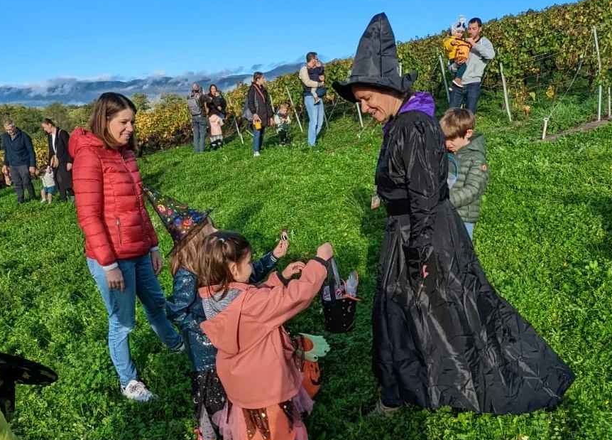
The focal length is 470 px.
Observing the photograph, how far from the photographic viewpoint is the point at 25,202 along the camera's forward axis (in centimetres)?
1282

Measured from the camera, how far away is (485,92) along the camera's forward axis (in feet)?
46.1

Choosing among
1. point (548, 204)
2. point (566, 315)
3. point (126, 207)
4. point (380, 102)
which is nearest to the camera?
point (380, 102)

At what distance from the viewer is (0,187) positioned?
19360mm

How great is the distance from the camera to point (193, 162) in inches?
553

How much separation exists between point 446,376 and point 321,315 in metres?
1.99

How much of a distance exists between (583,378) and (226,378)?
2.61 meters

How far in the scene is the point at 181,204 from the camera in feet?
11.3

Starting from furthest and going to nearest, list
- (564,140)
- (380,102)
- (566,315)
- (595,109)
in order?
(595,109), (564,140), (566,315), (380,102)

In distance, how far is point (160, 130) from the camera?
1955 centimetres

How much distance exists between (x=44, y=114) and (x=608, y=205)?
2022 inches

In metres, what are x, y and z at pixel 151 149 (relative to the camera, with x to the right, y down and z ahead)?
(-6.56, -2.99, 19.94)

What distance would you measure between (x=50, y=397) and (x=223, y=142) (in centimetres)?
1276

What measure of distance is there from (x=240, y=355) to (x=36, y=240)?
809 centimetres

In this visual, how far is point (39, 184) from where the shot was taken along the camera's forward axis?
15735 millimetres

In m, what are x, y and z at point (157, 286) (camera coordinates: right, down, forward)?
(-1.29, 0.58, 4.08)

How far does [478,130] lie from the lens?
1063 centimetres

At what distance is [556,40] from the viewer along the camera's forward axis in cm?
1157

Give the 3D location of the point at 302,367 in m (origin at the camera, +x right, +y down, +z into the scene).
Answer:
(-0.02, 1.11, 3.57)

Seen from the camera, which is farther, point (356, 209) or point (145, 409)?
point (356, 209)

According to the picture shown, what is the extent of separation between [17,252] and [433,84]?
1222 cm

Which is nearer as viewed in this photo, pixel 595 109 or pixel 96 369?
pixel 96 369

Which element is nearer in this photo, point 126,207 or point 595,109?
point 126,207
